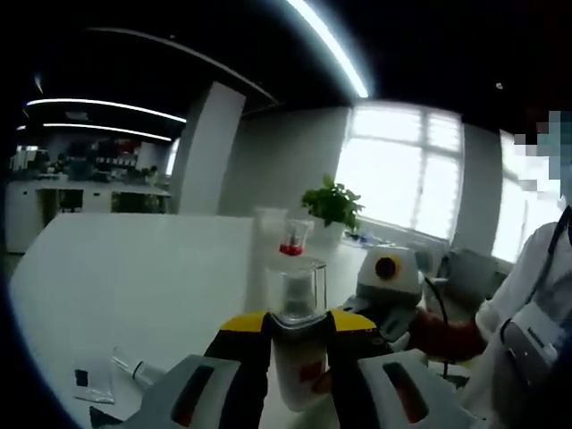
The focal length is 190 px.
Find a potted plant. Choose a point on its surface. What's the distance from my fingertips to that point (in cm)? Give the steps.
Where the fingertips would meet: pixel (290, 298), depth ≈ 12.4 cm
Potted plant: pixel (331, 203), depth ≈ 100.3 cm
Ahead = object depth - fingertip depth = 100.3 - 12.4 = 87.9 cm
Right of the fingertips ≈ 19.9 cm
Down from the fingertips ≈ -17.0 cm
Total distance = sqrt(ahead^2 + right^2 + down^2) = sqrt(87.9^2 + 19.9^2 + (-17.0)^2) = 91.7 cm
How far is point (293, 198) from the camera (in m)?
2.852
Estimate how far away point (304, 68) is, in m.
1.928
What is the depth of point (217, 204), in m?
2.875
